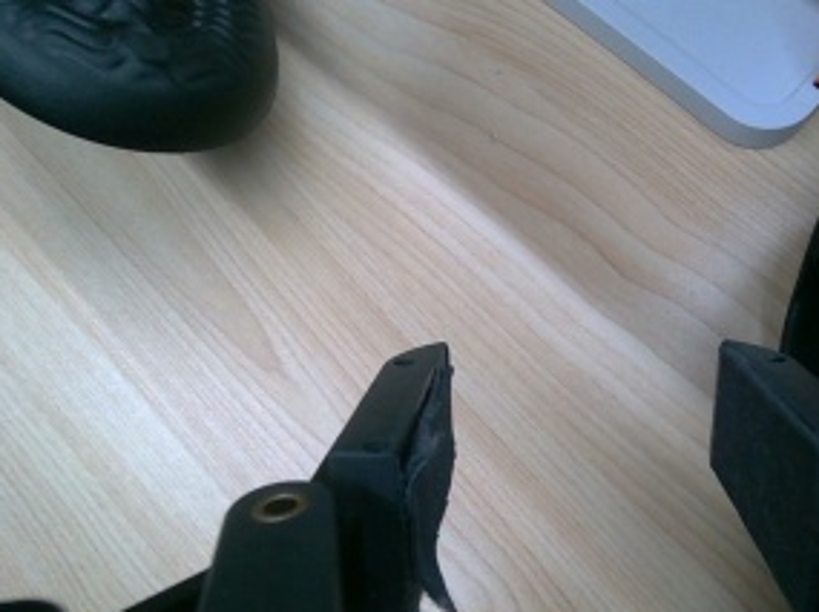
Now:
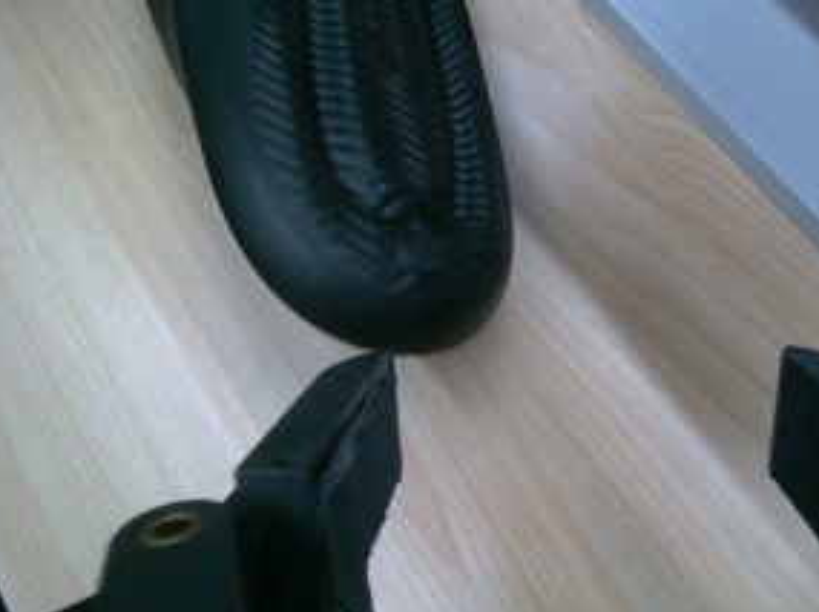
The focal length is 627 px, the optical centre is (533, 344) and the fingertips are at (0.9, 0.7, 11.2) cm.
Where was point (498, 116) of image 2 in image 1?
out of view
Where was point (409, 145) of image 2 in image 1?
out of view
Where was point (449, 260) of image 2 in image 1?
[178, 51]
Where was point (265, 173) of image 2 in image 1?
out of view
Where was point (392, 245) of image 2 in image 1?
[107, 36]
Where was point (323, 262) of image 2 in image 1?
[26, 48]
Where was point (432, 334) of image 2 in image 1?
[191, 135]
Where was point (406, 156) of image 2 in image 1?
out of view
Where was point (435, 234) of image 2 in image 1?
[164, 35]
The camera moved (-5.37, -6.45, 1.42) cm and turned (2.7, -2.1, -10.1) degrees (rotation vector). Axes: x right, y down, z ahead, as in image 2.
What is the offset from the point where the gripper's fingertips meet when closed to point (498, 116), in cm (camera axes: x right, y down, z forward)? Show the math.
Same point in image 1: out of view, so can't triangulate
Estimated depth ≈ 24.4 cm
Right of the camera = (x − centre x) × depth / focal length = (498 − 533) × 24.4 / 627 = -1.4 cm
Down from the camera = (y − centre y) × depth / focal length = (116 − 344) × 24.4 / 627 = -8.9 cm
From the fingertips = (right, down, depth) − fingertips = (-1.4, -8.9, 24.4) − (0.9, 0.7, 11.2) = (-2.3, -9.6, 13.2) cm
Between the fingers? no
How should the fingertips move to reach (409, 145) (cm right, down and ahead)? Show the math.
Same point in image 1: out of view, so can't triangulate
Estimated depth ≈ 17.1 cm
Right of the camera = (x − centre x) × depth / focal length = (409 − 533) × 17.1 / 627 = -3.4 cm
Down from the camera = (y − centre y) × depth / focal length = (145 − 344) × 17.1 / 627 = -5.4 cm
From the fingertips = (right, down, depth) − fingertips = (-3.4, -5.4, 17.1) − (0.9, 0.7, 11.2) = (-4.3, -6.1, 5.9) cm
Between the fingers? no
